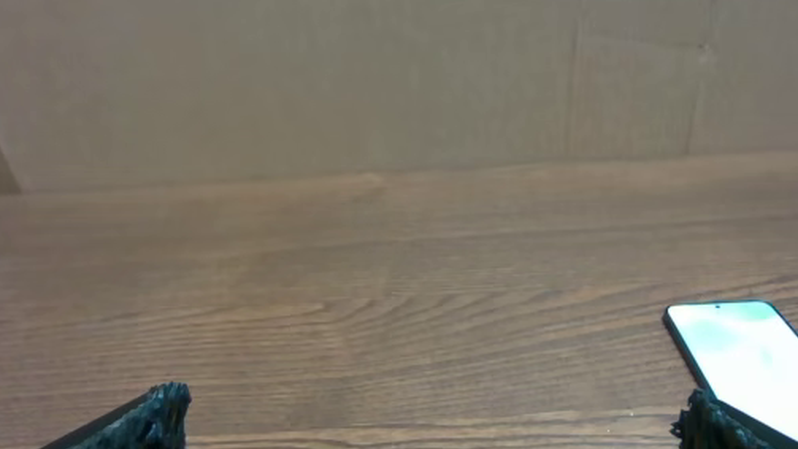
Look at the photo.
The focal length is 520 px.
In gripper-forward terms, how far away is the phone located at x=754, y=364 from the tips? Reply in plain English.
Ignoring sideways offset, the phone located at x=754, y=364 is ahead of the fingertips along the gripper's pointing direction by 17.8 centimetres.
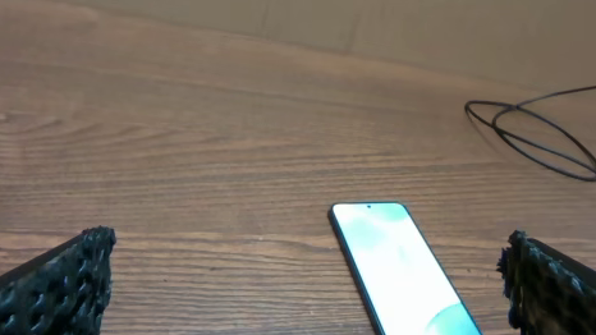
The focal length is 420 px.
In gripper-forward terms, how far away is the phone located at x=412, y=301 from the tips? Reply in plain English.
Ignoring sideways offset, the phone located at x=412, y=301 is ahead of the fingertips along the gripper's pointing direction by 13.3 centimetres.
